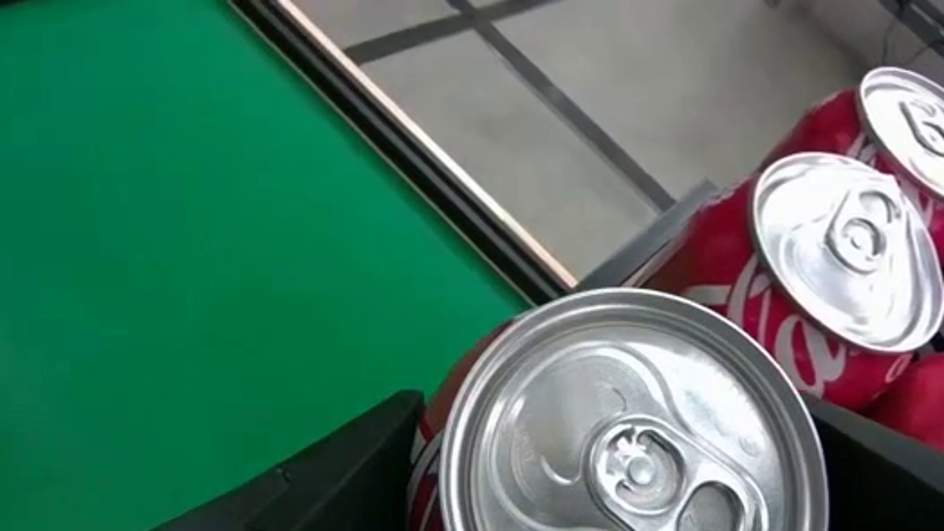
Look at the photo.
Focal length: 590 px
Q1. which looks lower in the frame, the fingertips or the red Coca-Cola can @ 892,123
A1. the fingertips

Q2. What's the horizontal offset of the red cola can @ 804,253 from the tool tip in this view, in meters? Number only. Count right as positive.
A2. +0.044

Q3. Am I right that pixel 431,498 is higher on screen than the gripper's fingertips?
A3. no

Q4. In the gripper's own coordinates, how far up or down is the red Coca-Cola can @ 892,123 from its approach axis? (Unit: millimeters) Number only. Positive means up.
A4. +50

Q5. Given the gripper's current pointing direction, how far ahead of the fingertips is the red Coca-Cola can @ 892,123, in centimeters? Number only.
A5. 8.4

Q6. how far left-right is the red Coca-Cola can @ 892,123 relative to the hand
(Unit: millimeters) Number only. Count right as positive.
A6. +87

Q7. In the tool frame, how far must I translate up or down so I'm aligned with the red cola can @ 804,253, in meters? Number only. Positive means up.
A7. +0.024

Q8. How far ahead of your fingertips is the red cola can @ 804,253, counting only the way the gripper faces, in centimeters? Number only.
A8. 3.1

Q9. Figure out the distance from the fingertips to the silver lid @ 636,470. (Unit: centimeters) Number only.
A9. 3.1

